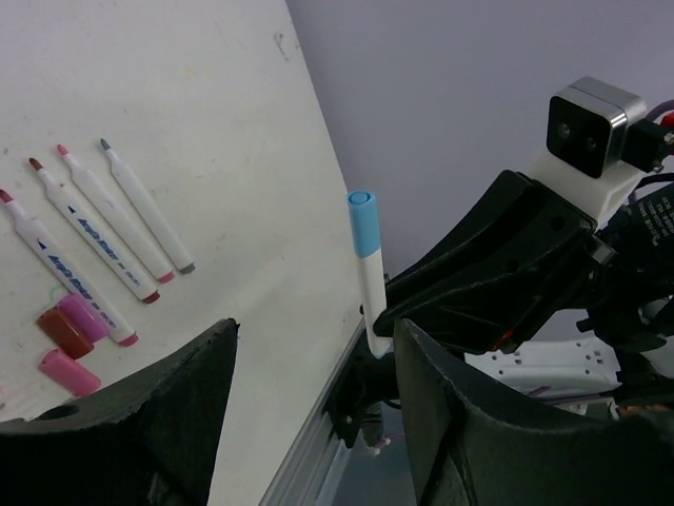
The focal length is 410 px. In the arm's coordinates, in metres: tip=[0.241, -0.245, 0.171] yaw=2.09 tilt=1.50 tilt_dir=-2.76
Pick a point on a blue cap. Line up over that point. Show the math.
Blue cap: pixel (363, 221)
Where the gripper would land: (40, 382)
Gap right in the image ≈ 0.003 m
Gap up in the image ≈ 0.042 m
Image right, in the arm's axes = (cos(yaw), sin(yaw)) = (cos(2.09), sin(2.09)) = (-0.496, 0.868)
Image up, in the arm's axes = (-sin(yaw), cos(yaw)) = (-0.868, -0.496)
Move = gap right × image right + gap up × image up = 0.003 × (-0.496, 0.868) + 0.042 × (-0.868, -0.496) = (-0.038, -0.018) m
Goal = tip + move = (0.241, -0.245) + (-0.038, -0.018) = (0.203, -0.263) m
Length of the move = √((-0.038)² + (-0.018)²) = 0.042 m
Already lined up (within 0.02 m)? 0.042 ≥ 0.02, so no
